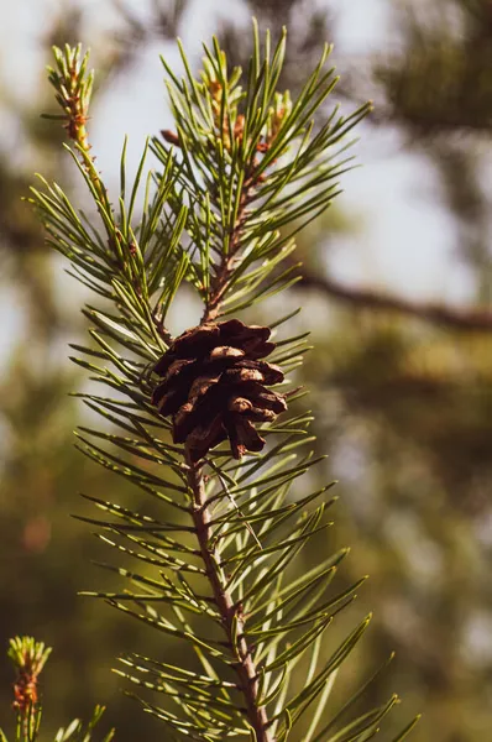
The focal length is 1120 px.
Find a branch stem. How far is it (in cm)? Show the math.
Position in the image: (226, 604)
Edges: (187, 453), (263, 740)
Size in pixels = sqrt((263 - 187)^2 + (740 - 453)^2) = 297 px
True size: about 8.5 cm
Distance from the camera = focal length * true size / size in pixels = 1120 * 8.5 / 297 = 32.1 cm
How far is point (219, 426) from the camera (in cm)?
31.1
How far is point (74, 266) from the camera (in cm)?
32.5
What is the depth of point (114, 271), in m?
0.332
